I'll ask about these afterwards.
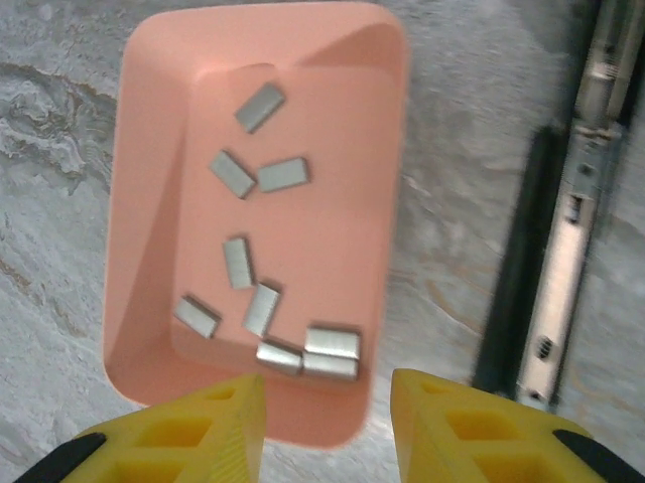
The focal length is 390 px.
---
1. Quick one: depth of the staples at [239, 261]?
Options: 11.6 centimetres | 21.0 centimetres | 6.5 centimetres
21.0 centimetres
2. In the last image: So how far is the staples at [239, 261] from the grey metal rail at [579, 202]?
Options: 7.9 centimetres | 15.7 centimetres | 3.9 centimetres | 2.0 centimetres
15.7 centimetres
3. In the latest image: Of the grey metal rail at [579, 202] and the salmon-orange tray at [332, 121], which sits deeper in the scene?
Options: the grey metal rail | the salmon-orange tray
the salmon-orange tray
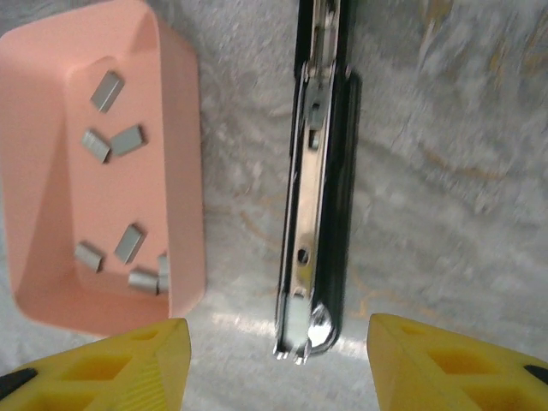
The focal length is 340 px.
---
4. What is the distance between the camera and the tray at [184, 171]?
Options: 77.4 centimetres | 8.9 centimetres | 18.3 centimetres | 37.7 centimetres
18.3 centimetres
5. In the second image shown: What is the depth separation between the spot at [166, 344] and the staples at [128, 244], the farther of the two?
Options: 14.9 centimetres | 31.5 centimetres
14.9 centimetres
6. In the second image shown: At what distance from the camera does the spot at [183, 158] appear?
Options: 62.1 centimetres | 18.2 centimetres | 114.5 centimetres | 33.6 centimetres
18.2 centimetres
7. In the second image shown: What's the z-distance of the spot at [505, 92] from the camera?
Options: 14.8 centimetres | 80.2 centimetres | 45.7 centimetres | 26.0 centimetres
14.8 centimetres
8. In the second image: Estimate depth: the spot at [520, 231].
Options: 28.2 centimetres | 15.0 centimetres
15.0 centimetres
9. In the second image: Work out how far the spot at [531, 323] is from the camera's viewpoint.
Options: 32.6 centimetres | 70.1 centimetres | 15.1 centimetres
15.1 centimetres
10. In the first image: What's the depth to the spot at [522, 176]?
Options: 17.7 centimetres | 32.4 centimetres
17.7 centimetres
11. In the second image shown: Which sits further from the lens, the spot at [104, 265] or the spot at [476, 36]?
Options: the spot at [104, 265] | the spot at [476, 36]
the spot at [104, 265]
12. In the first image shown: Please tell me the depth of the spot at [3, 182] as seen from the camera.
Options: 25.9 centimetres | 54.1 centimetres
25.9 centimetres
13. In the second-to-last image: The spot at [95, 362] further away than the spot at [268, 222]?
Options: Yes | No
Yes
